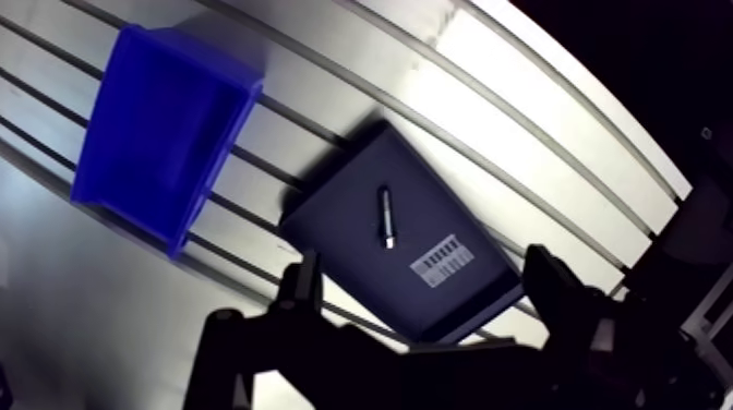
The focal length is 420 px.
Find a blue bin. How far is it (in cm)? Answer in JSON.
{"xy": [165, 132], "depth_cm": 33.1}
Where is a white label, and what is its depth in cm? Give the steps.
Location: (442, 263)
Edge pixels: (421, 277), (463, 245)
Apparent size = sqrt((463 - 421)**2 + (277 - 245)**2) = 53 px
Real size ~ 5.0 cm
Depth = focal length * real size / apparent size = 420 * 5.0 / 53 = 39.6 cm
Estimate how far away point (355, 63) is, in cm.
31.0
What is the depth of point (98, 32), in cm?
29.1
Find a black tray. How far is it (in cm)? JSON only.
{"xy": [349, 196], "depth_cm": 35.1}
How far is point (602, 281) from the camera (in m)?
0.399
